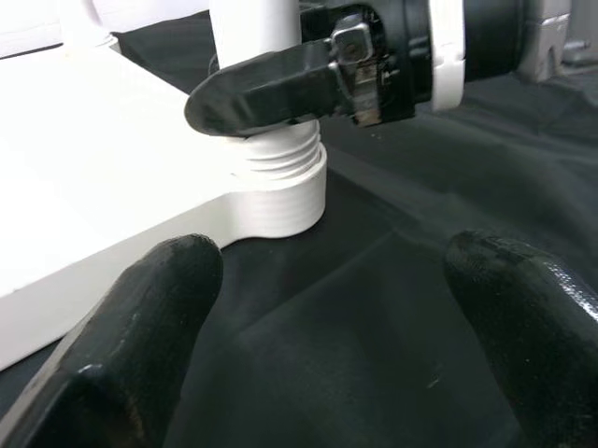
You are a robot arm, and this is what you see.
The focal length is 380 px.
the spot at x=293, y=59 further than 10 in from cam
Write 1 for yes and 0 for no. 0
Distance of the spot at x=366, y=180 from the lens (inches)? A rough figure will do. ~10 in
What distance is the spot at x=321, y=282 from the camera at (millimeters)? ~190 mm
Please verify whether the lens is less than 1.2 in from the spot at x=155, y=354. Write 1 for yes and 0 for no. 0
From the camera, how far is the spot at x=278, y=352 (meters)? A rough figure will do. ~0.16 m
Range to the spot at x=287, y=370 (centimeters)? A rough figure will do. ~15 cm
